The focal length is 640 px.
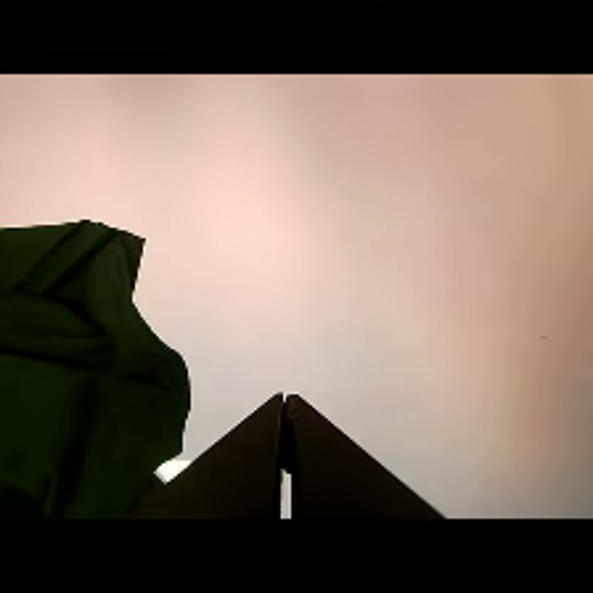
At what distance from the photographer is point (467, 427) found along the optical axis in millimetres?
450

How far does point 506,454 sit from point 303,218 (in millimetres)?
222

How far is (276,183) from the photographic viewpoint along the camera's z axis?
46.1 centimetres

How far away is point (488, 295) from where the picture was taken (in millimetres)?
453

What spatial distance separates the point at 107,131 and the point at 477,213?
27.3 cm

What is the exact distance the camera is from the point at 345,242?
1.473 feet

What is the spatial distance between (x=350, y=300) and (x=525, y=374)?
5.40 inches

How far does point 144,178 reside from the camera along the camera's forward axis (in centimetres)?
45.6

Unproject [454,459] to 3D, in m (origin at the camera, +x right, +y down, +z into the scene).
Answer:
(0.124, 0.107, 0.446)

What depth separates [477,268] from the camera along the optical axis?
453 millimetres

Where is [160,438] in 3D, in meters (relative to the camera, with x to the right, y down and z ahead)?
(-0.078, 0.088, 0.425)

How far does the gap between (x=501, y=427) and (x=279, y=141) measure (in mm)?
261

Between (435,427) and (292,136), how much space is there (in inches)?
9.19

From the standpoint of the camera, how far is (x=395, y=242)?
45.1 centimetres

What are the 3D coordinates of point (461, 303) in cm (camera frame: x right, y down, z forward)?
(13.1, -0.3, 45.1)

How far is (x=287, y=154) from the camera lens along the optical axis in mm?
464

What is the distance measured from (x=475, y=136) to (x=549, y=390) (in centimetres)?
19.1

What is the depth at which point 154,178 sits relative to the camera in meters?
0.456
